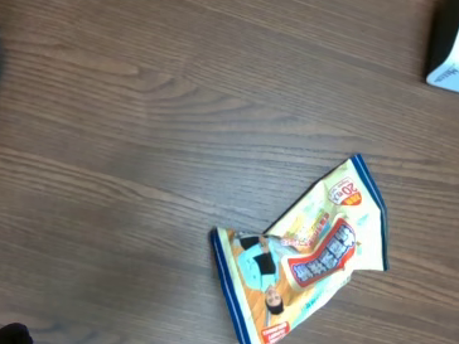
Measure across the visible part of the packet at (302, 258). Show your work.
Real size ≈ 19.6 cm
Edge pixels: (227, 299), (386, 215)
Size in the image = √((386 - 227)² + (299 - 215)²) = 180 px
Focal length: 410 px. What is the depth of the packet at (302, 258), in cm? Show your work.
Distance = focal length × real size / size in the image = 410 × 19.6 / 180 = 44.6 cm
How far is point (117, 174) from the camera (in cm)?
43.8
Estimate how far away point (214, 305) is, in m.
0.450
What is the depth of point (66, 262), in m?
0.426
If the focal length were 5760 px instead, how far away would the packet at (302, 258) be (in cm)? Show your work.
Distance = focal length × real size / size in the image = 5760 × 19.6 / 180 = 627.2 cm
